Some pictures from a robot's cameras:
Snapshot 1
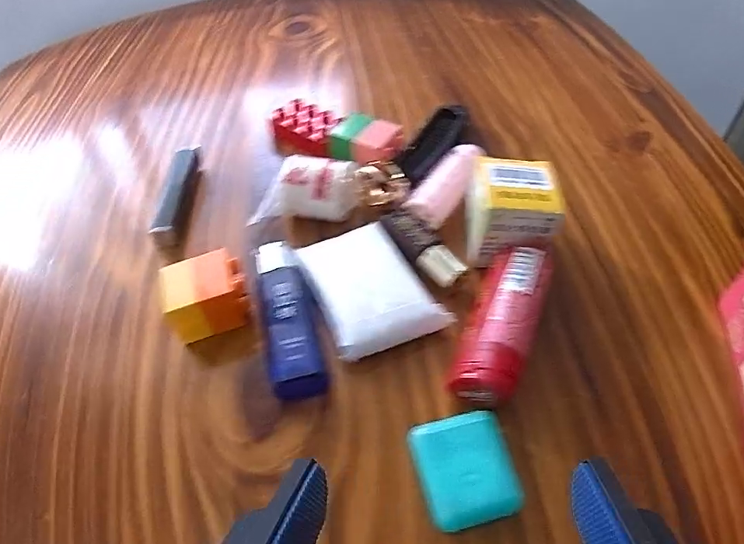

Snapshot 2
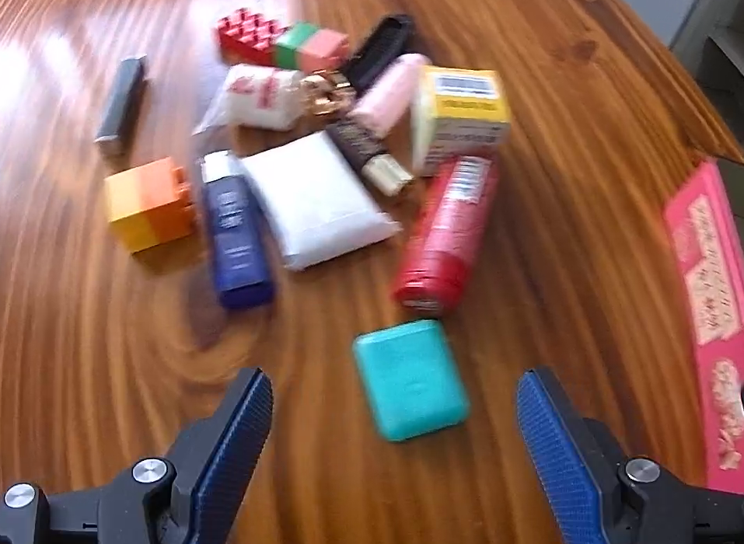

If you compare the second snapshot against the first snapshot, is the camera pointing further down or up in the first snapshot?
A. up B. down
A
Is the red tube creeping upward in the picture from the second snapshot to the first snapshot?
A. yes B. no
B
